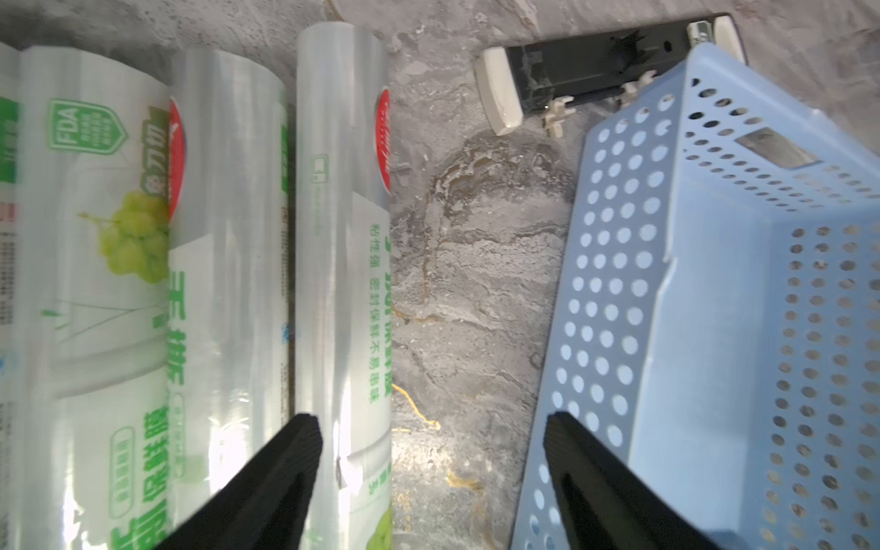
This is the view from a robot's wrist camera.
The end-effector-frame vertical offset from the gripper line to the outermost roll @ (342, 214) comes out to 4 centimetres up.
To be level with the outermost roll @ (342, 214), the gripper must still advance 7 centimetres.
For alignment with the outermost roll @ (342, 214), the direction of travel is left.
